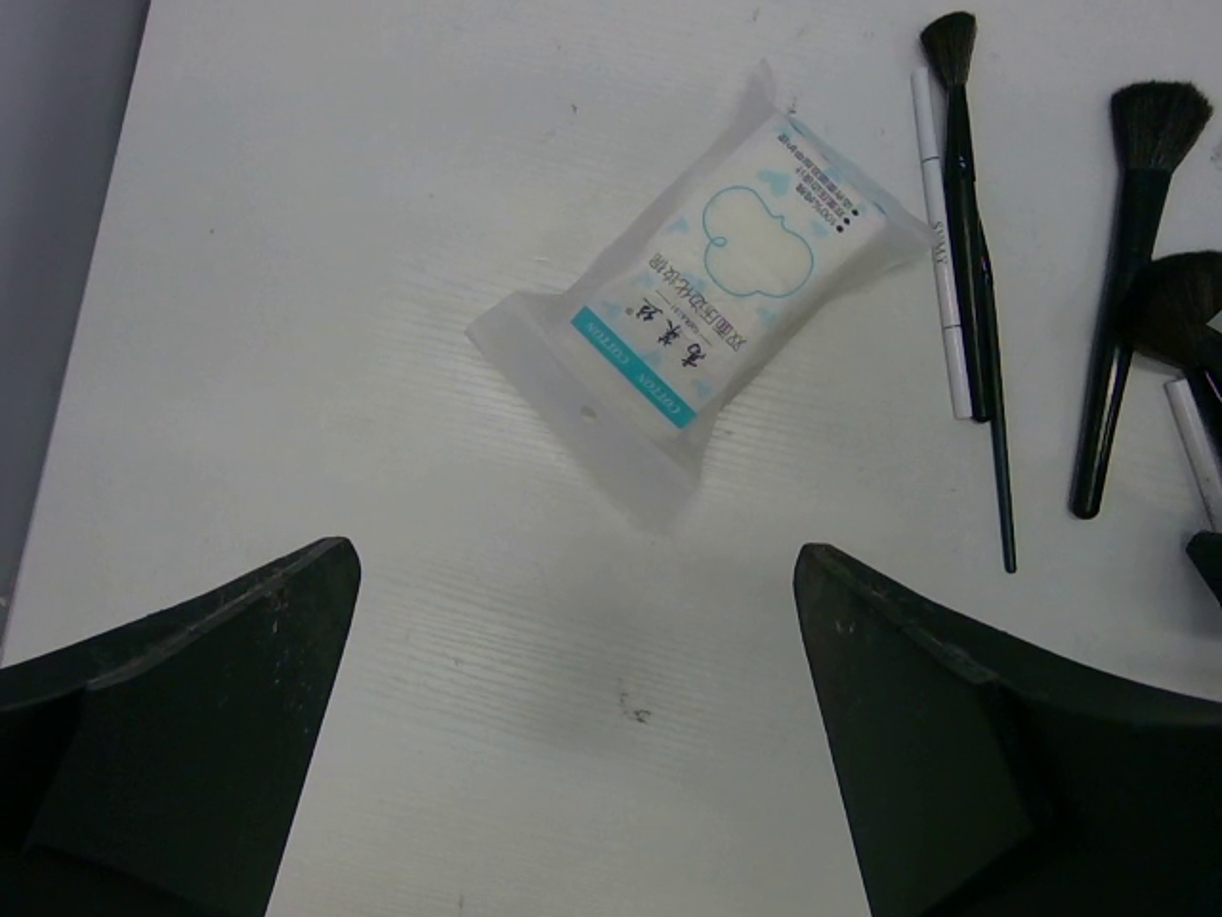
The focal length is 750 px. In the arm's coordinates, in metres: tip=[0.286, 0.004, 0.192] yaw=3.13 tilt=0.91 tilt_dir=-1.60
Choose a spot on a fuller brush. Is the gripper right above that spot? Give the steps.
Fuller brush: pixel (1117, 287)
Going straight down, the gripper lands at: (582, 519)
Offset right in the picture ≈ 0.228 m
Offset up in the picture ≈ 0.100 m
Picture right, in the arm's axes = (cos(yaw), sin(yaw)) = (cos(3.13), sin(3.13)) = (-1.000, 0.012)
Picture up, in the arm's axes = (-sin(yaw), cos(yaw)) = (-0.012, -1.000)
Move = offset right * picture right + offset up * picture up = 0.228 * (-1.000, 0.012) + 0.100 * (-0.012, -1.000) = (-0.229, -0.097) m
Target = tip + move = (0.286, 0.004) + (-0.229, -0.097) = (0.057, -0.093) m
Length of the move = sqrt((-0.229)^2 + (-0.097)^2) = 0.249 m
Lined up (within 0.02 m)? 0.249 >= 0.02, so no
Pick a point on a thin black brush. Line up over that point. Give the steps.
Thin black brush: pixel (970, 306)
Going straight down, the gripper lands at: (582, 519)
Offset right in the picture ≈ 0.167 m
Offset up in the picture ≈ 0.092 m
Picture right, in the arm's axes = (cos(yaw), sin(yaw)) = (cos(3.13), sin(3.13)) = (-1.000, 0.012)
Picture up, in the arm's axes = (-sin(yaw), cos(yaw)) = (-0.012, -1.000)
Move = offset right * picture right + offset up * picture up = 0.167 * (-1.000, 0.012) + 0.092 * (-0.012, -1.000) = (-0.168, -0.090) m
Target = tip + move = (0.286, 0.004) + (-0.168, -0.090) = (0.118, -0.086) m
Length of the move = sqrt((-0.168)^2 + (-0.090)^2) = 0.191 m
Lined up already (within 0.02 m)? 0.191 >= 0.02, so no
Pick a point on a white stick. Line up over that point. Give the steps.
White stick: pixel (934, 213)
Going straight down, the gripper lands at: (582, 519)
Offset right in the picture ≈ 0.152 m
Offset up in the picture ≈ 0.134 m
Picture right, in the arm's axes = (cos(yaw), sin(yaw)) = (cos(3.13), sin(3.13)) = (-1.000, 0.012)
Picture up, in the arm's axes = (-sin(yaw), cos(yaw)) = (-0.012, -1.000)
Move = offset right * picture right + offset up * picture up = 0.152 * (-1.000, 0.012) + 0.134 * (-0.012, -1.000) = (-0.154, -0.132) m
Target = tip + move = (0.286, 0.004) + (-0.154, -0.132) = (0.132, -0.128) m
Length of the move = sqrt((-0.154)^2 + (-0.132)^2) = 0.203 m
Lined up already (within 0.02 m)? 0.203 >= 0.02, so no
